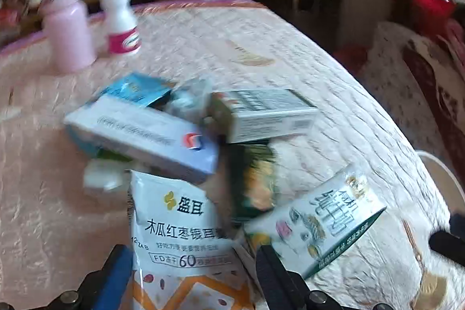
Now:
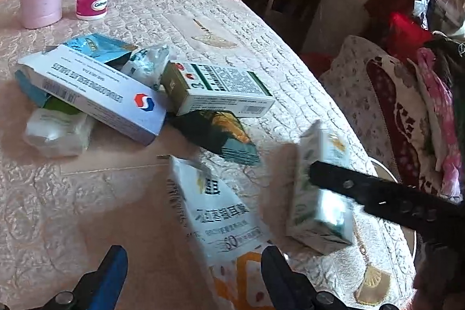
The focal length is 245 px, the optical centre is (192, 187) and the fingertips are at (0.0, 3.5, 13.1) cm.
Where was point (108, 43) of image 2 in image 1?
[147, 81]
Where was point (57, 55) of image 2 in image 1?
[101, 107]
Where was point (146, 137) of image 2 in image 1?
[200, 176]
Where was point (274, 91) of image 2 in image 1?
[317, 103]
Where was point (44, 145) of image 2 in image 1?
[103, 194]
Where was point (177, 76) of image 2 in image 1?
[222, 103]
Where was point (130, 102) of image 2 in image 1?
[180, 144]
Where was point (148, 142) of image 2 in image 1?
[202, 180]
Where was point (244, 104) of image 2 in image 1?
[291, 120]
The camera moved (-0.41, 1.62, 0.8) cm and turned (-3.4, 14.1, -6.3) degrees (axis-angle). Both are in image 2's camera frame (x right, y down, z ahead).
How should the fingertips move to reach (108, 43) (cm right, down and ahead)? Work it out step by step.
Same point in image 1: (147, 81)
Lens distortion: too large to triangulate
Estimated depth ≈ 22.6 cm
Right of the camera ≈ -9.3 cm
Down from the camera ≈ -16.0 cm
Offset = (right, down, depth) − fingertips = (-9.3, -16.0, 22.6) − (0.0, 3.5, 13.1) = (-9.3, -19.5, 9.5) cm
If I closed now, would that point be between the fingertips? no
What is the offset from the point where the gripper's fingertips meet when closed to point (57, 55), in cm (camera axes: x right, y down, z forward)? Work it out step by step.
Same point in image 1: (101, 107)
Lens distortion: too large to triangulate
Estimated depth ≈ 14.5 cm
Right of the camera ≈ -10.2 cm
Down from the camera ≈ -9.9 cm
Offset = (right, down, depth) − fingertips = (-10.2, -9.9, 14.5) − (0.0, 3.5, 13.1) = (-10.2, -13.4, 1.4) cm
If I closed now, would that point be between the fingertips? no
